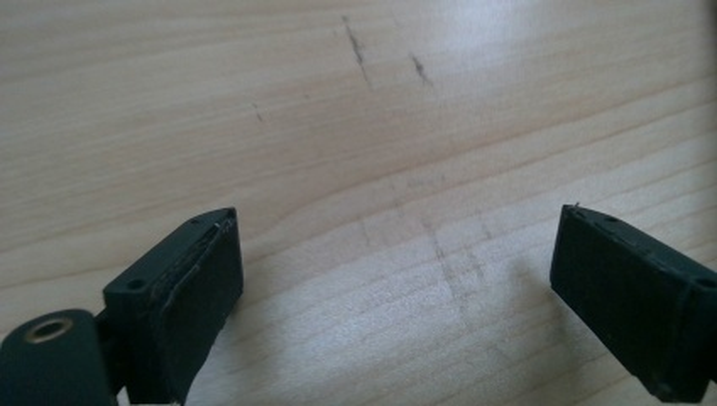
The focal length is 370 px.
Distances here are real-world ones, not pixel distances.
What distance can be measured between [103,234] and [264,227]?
5.0 centimetres

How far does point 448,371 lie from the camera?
9.2 centimetres

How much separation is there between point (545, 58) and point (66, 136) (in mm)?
181

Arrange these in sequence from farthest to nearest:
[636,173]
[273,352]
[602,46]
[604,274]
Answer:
[602,46]
[636,173]
[273,352]
[604,274]

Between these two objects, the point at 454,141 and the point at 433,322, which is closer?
the point at 433,322

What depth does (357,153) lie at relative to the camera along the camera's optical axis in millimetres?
124

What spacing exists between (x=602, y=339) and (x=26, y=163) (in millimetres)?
177

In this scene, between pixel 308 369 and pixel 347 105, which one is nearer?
pixel 308 369

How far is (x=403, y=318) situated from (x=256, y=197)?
0.058m

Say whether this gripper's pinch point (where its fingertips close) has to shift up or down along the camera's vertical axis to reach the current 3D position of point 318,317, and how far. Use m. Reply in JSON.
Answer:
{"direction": "down", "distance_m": 0.023}

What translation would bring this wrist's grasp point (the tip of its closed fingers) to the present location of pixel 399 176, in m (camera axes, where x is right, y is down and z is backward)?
(0.004, -0.016, -0.006)

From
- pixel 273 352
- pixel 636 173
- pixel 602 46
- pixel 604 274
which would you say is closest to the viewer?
pixel 604 274

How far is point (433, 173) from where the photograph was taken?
120mm

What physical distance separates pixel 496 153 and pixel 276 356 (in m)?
0.092

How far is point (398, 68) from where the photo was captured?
14.2 cm

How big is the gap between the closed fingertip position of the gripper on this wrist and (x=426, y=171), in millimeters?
23

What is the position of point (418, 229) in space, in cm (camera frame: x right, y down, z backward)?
(1.8, 0.8, -11.0)

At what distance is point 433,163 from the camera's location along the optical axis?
12.1 centimetres

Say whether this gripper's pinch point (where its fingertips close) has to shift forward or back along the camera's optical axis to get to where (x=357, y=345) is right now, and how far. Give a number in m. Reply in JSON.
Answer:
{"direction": "back", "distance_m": 0.018}

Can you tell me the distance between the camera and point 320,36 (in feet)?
0.497

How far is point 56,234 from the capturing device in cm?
11.2

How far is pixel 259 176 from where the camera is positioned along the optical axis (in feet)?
0.395

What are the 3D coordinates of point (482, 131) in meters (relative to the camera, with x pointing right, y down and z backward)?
(0.043, -0.025, -0.127)

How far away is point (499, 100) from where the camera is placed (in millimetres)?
134

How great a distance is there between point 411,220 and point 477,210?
2.1 centimetres

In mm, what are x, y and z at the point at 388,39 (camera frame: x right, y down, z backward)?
(12, -67, -150)

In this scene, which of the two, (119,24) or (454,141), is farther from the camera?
(119,24)
